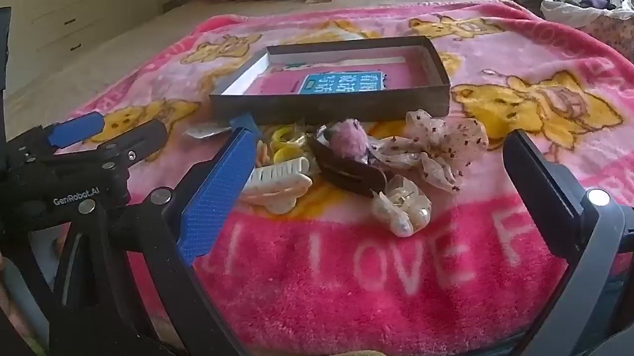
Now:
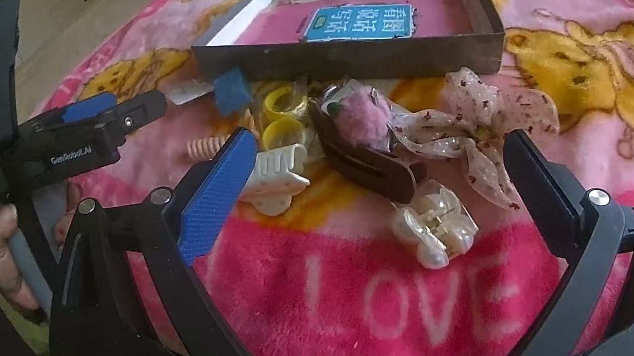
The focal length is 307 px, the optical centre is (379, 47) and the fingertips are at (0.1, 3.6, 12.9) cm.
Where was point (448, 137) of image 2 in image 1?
[409, 153]
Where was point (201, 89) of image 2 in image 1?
[215, 129]
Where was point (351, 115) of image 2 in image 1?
[341, 135]
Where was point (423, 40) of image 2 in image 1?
[390, 92]
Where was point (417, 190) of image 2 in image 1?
[387, 183]
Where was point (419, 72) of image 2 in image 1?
[388, 117]
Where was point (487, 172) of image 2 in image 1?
[436, 170]
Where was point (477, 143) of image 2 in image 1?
[429, 155]
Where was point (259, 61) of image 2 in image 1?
[265, 109]
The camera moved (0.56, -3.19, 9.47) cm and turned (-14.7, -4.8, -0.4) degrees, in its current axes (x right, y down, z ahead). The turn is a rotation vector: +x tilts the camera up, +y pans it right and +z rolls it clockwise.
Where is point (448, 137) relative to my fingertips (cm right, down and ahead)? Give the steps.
Match in image 1: (409, 153)
Lens distortion: small
Without the rotation = (409, 153) rotated by (14.7, 4.8, 0.4) degrees = (433, 71)
Disparity in y = 71 - 137 = -66 px
Pixels from centre = 71 - 47 = 24 px
Depth = (focal length * move down - pixels from centre * move ahead) / disparity = (307 * (-3.19) - 24 * 9.47) / (-66) = (-979.33 - 227.28) / (-66) = -1206.61 / (-66) = 18.3 cm
Right of the camera ≈ 4.3 cm
Down from the camera ≈ 5.7 cm
From the fingertips = (right, down, depth) - fingertips = (4.3, 5.7, 18.3) - (0.1, 3.6, 12.9) = (4.2, 2.1, 5.4) cm
Between the fingers? no
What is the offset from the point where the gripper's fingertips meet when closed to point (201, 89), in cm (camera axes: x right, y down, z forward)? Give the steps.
Match in image 1: (215, 129)
Lens distortion: large, but it has little effect on this depth
Without the rotation = (215, 129) rotated by (14.7, 4.8, 0.4) degrees = (251, 46)
Disparity in x = 251 - 201 = 50 px
Pixels from centre = 251 - 379 = -128 px
Depth = (focal length * move right - pixels from centre * move ahead) / disparity = (307 * 0.56 - (-128) * 9.47) / 50 = (171.92 - (-1212.16)) / 50 = 1384.08 / 50 = 27.7 cm
Right of the camera ≈ -18.5 cm
Down from the camera ≈ 4.4 cm
From the fingertips = (right, down, depth) - fingertips = (-18.5, 4.4, 27.7) - (0.1, 3.6, 12.9) = (-18.6, 0.8, 14.8) cm
Between the fingers? no
